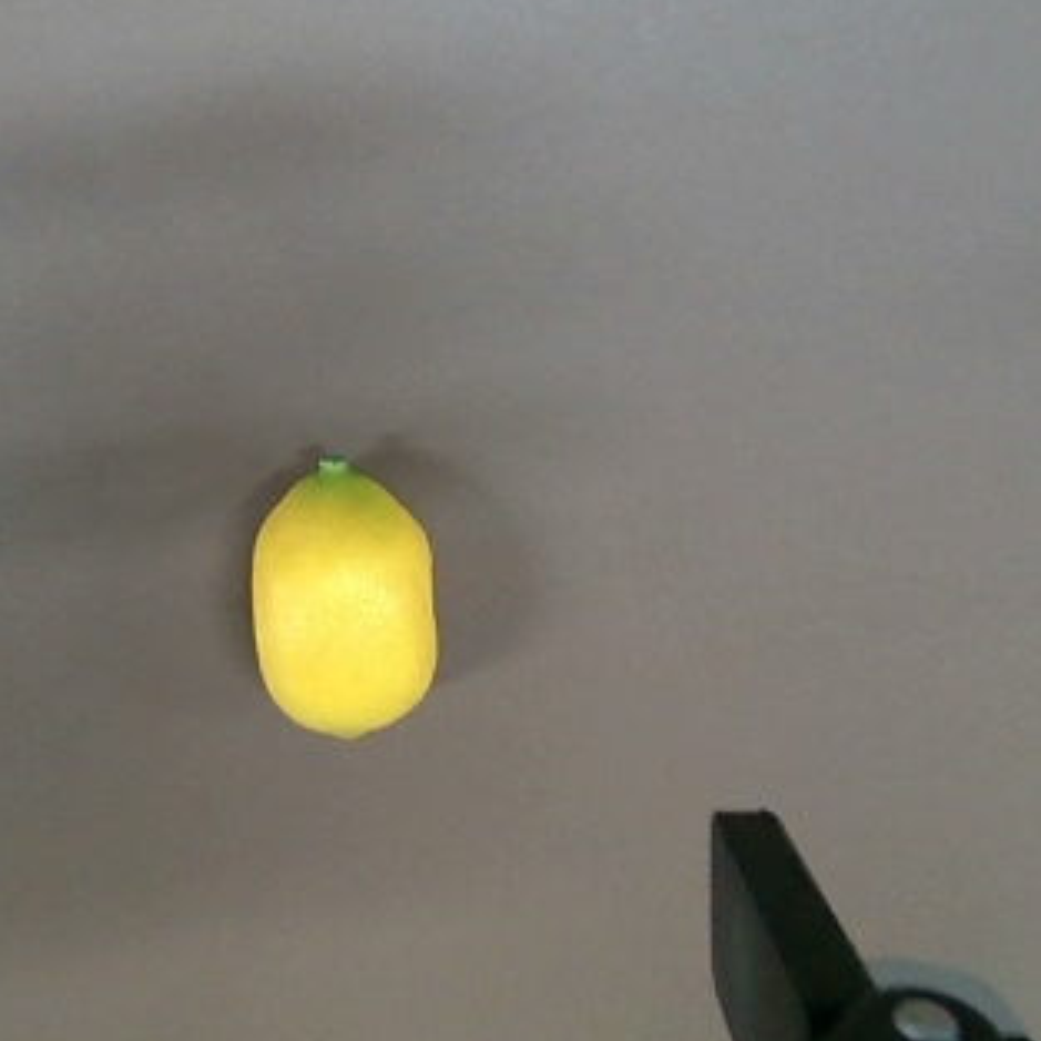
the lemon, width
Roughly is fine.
56 mm.
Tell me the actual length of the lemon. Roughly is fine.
89 mm.
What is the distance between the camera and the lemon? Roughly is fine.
396 mm.
